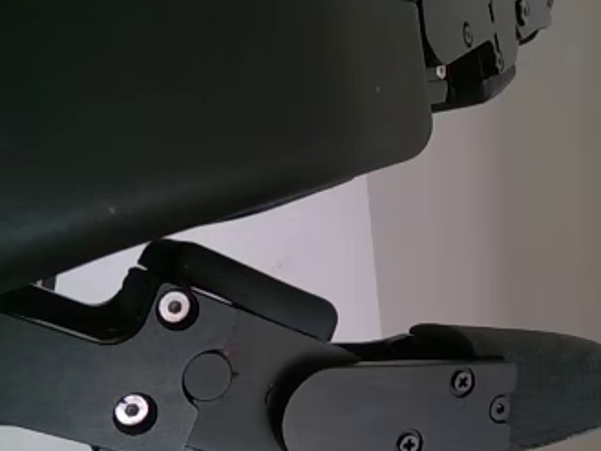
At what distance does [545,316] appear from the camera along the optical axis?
0.518 meters

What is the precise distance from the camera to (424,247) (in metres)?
0.550

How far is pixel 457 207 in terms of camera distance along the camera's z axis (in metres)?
0.531

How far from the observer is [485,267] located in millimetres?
531

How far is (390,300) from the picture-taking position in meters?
0.572

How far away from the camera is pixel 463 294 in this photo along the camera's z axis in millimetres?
543

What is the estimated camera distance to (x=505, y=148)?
19.97 inches

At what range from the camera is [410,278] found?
22.05 inches
